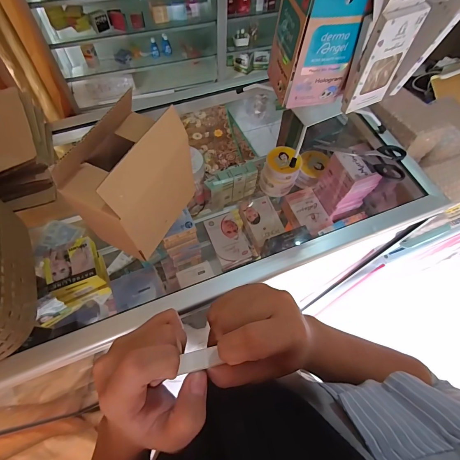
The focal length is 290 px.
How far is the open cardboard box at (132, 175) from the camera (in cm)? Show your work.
Edge pixels: (180, 118), (81, 218)
True size ≈ 17.1 cm
Size in pixels = √((180 - 81)² + (218 - 118)²) = 141 px
Distance = focal length · true size / size in pixels = 290 · 17.1 / 141 = 35.2 cm
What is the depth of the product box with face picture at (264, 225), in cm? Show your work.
Edge pixels: (241, 204), (262, 248)
True size ≈ 11.1 cm
Size in pixels = √((262 - 241)² + (248 - 204)²) = 49 px
Distance = focal length · true size / size in pixels = 290 · 11.1 / 49 = 65.7 cm
